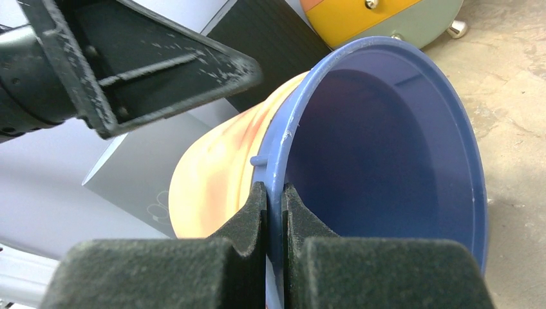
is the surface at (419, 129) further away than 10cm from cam Yes
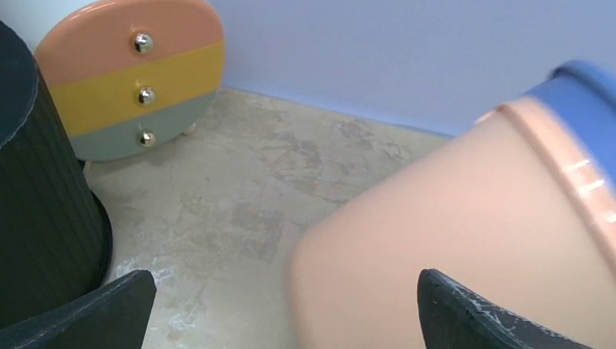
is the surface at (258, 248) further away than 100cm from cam No
